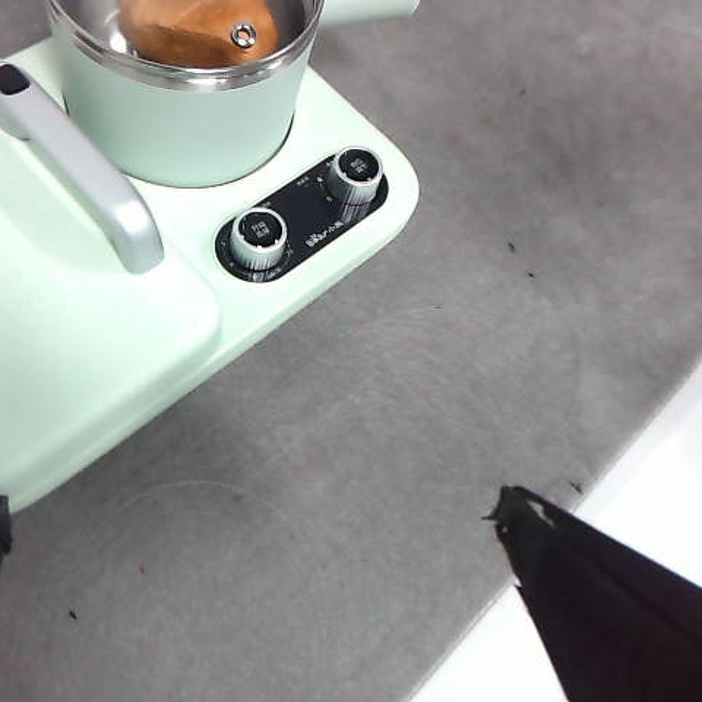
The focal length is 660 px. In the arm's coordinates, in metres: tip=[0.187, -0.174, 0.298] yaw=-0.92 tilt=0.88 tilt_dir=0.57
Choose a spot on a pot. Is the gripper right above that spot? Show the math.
Pot: pixel (179, 119)
Going straight down, the gripper lands at: (215, 657)
Error right in the picture ≈ -0.030 m
Error up in the picture ≈ 0.260 m
Picture right, in the arm's axes = (cos(yaw), sin(yaw)) = (cos(-0.92), sin(-0.92)) = (0.606, -0.796)
Picture up, in the arm's axes = (-sin(yaw), cos(yaw)) = (0.796, 0.606)
Move = error right * picture right + error up * picture up = -0.030 * (0.606, -0.796) + 0.260 * (0.796, 0.606) = (0.189, 0.181) m
New position = tip + move = (0.187, -0.174) + (0.189, 0.181) = (0.376, 0.007) m
Length of the move = sqrt(0.189^2 + 0.181^2) = 0.262 m
Lined up (within 0.02 m)? 0.262 >= 0.02, so no
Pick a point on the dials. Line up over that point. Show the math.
Dials: pixel (259, 242)
Going straight down, the gripper lands at: (215, 657)
Error right in the picture ≈ 0.019 m
Error up in the picture ≈ 0.218 m
Picture right, in the arm's axes = (cos(yaw), sin(yaw)) = (cos(-0.92), sin(-0.92)) = (0.606, -0.796)
Picture up, in the arm's axes = (-sin(yaw), cos(yaw)) = (0.796, 0.606)
Move = error right * picture right + error up * picture up = 0.019 * (0.606, -0.796) + 0.218 * (0.796, 0.606) = (0.185, 0.117) m
New position = tip + move = (0.187, -0.174) + (0.185, 0.117) = (0.372, -0.057) m
Length of the move = sqrt(0.185^2 + 0.117^2) = 0.219 m
Already lined up (within 0.02 m)? 0.219 >= 0.02, so no
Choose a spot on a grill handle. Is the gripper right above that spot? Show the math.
Grill handle: pixel (76, 167)
Going straight down, the gripper lands at: (215, 657)
Error right in the picture ≈ -0.079 m
Error up in the picture ≈ 0.213 m
Picture right, in the arm's axes = (cos(yaw), sin(yaw)) = (cos(-0.92), sin(-0.92)) = (0.606, -0.796)
Picture up, in the arm's axes = (-sin(yaw), cos(yaw)) = (0.796, 0.606)
Move = error right * picture right + error up * picture up = -0.079 * (0.606, -0.796) + 0.213 * (0.796, 0.606) = (0.122, 0.192) m
New position = tip + move = (0.187, -0.174) + (0.122, 0.192) = (0.309, 0.018) m
Length of the move = sqrt(0.122^2 + 0.192^2) = 0.227 m
Lined up (within 0.02 m)? 0.227 >= 0.02, so no
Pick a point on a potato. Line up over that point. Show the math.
Potato: pixel (193, 27)
Going straight down, the gripper lands at: (215, 657)
Error right in the picture ≈ -0.024 m
Error up in the picture ≈ 0.306 m
Picture right, in the arm's axes = (cos(yaw), sin(yaw)) = (cos(-0.92), sin(-0.92)) = (0.606, -0.796)
Picture up, in the arm's axes = (-sin(yaw), cos(yaw)) = (0.796, 0.606)
Move = error right * picture right + error up * picture up = -0.024 * (0.606, -0.796) + 0.306 * (0.796, 0.606) = (0.229, 0.205) m
New position = tip + move = (0.187, -0.174) + (0.229, 0.205) = (0.416, 0.031) m
Length of the move = sqrt(0.229^2 + 0.205^2) = 0.307 m
Already lined up (within 0.02 m)? 0.307 >= 0.02, so no
